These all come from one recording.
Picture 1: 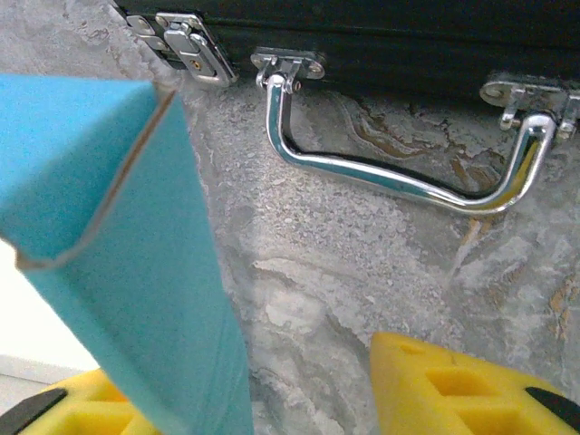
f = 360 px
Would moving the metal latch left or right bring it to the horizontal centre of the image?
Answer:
Right.
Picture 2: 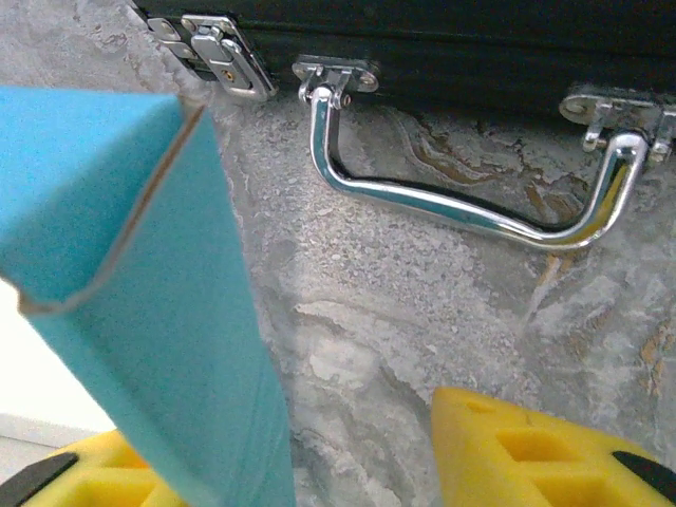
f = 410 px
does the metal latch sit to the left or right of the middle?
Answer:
Left.
